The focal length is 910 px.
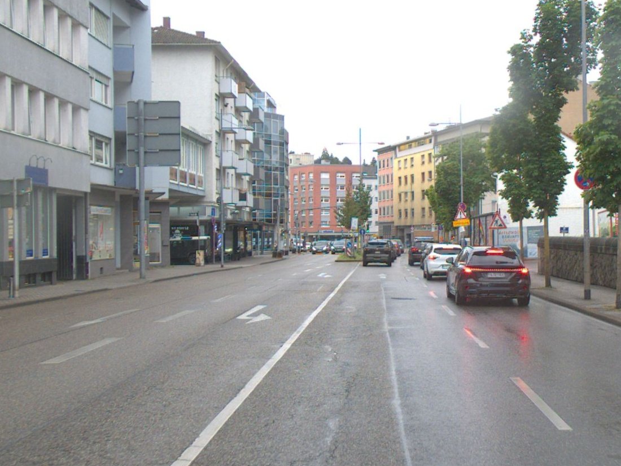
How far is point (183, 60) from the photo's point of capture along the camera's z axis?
71287 millimetres

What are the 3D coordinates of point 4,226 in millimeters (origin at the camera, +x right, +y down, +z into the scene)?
(-10376, -202, 32027)

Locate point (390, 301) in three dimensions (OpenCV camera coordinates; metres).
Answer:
(2.18, 1.77, 24.72)

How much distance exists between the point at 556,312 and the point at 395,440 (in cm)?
1431

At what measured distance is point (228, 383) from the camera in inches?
403

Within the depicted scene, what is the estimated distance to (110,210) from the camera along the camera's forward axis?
1741 inches

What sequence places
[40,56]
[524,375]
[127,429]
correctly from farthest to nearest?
1. [40,56]
2. [524,375]
3. [127,429]

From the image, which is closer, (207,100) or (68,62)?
(68,62)

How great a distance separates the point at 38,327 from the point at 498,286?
1041 centimetres

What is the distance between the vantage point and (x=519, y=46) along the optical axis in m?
27.4

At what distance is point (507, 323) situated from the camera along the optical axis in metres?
17.8

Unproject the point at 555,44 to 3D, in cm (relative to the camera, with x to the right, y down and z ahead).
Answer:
(745, -546, 2731)

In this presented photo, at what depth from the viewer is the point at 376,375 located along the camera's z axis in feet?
35.9

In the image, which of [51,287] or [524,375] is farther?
[51,287]

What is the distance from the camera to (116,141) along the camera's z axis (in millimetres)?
48332

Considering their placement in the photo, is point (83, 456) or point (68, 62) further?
point (68, 62)

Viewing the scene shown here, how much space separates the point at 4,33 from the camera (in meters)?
31.7

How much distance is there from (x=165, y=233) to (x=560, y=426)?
52658 mm

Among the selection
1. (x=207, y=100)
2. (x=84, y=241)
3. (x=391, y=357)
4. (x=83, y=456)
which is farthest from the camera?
(x=207, y=100)

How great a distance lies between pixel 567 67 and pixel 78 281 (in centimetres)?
2327

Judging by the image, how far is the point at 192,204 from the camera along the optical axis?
2802 inches

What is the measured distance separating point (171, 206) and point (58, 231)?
2243 centimetres

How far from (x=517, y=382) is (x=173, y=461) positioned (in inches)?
199
